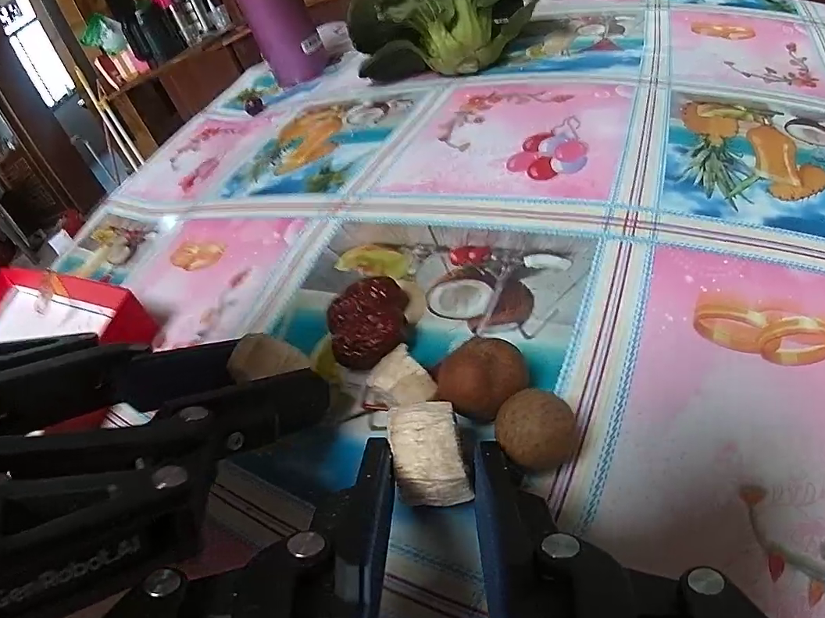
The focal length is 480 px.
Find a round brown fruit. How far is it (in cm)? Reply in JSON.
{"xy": [536, 426], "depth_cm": 11.9}
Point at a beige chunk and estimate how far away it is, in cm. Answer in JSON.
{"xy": [423, 436], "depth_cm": 11.8}
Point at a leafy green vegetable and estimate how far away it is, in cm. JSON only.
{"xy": [453, 14], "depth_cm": 28.6}
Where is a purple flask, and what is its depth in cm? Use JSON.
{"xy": [301, 56], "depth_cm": 42.5}
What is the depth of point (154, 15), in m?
1.212
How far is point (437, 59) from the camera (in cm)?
31.4
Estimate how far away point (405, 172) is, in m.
0.251
